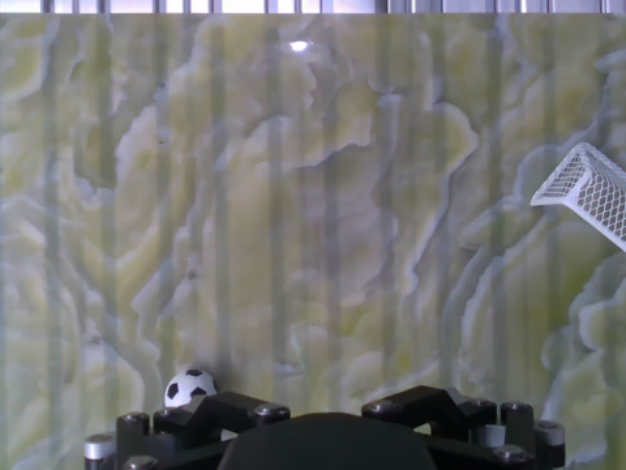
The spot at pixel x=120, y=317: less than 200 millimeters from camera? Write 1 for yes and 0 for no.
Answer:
0
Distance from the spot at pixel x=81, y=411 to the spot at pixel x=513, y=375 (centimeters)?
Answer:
approximately 30.9 centimeters
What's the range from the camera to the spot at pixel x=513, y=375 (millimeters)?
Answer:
approximately 420 millimeters
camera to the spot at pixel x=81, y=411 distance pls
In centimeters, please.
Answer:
approximately 42.8 centimeters
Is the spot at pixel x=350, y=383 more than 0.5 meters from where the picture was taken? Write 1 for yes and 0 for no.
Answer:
0
